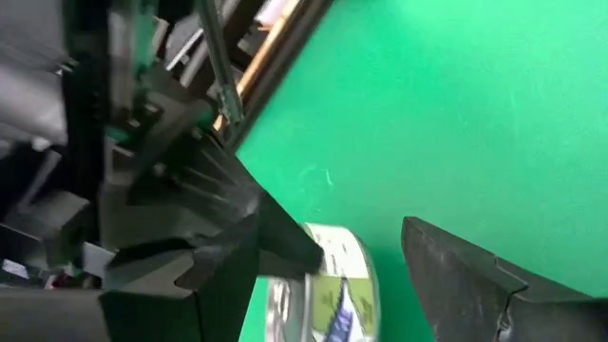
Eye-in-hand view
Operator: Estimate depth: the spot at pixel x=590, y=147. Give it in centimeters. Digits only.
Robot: 12.0
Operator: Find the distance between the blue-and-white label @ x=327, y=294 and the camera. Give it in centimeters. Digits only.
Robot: 11.4
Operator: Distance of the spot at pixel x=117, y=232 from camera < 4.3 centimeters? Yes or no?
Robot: no
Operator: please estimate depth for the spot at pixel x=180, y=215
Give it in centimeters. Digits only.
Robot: 10.5
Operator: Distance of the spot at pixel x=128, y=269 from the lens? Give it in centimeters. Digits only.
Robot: 10.9
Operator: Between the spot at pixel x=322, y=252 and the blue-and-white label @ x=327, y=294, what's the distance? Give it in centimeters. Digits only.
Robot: 1.6
